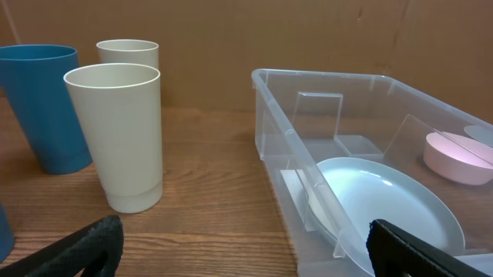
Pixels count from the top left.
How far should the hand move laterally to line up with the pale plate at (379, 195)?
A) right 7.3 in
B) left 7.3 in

A)

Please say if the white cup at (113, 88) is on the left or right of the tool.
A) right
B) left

B)

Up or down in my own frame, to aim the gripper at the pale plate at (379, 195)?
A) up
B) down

B)

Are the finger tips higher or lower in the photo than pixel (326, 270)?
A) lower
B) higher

B)

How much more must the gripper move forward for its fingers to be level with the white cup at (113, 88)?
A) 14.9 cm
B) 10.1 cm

A)

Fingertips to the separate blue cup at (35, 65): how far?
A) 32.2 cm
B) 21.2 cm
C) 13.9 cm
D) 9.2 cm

A)

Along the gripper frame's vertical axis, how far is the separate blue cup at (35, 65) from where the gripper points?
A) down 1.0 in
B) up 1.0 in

B)

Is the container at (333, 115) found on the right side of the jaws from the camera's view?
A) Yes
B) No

A)

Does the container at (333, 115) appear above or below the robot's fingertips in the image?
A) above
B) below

A)

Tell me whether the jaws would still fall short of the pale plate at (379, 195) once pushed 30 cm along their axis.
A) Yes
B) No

B)

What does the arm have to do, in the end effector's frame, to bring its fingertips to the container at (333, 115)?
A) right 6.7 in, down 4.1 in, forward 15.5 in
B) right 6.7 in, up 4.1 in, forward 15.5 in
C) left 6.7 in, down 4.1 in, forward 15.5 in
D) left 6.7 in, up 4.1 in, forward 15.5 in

A)

